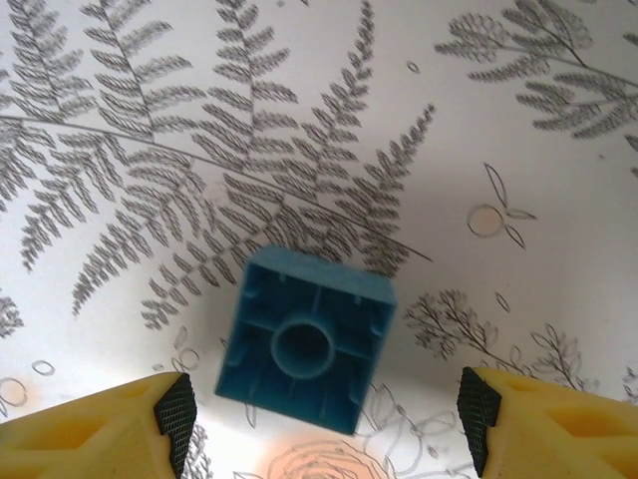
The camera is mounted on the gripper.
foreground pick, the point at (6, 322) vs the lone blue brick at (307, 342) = the lone blue brick at (307, 342)
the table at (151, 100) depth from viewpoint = 3.9in
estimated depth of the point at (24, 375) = 4.5in
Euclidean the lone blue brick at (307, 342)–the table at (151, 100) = 2.8in
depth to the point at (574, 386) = 4.0in
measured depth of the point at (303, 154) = 3.8in
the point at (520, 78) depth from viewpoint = 3.5in
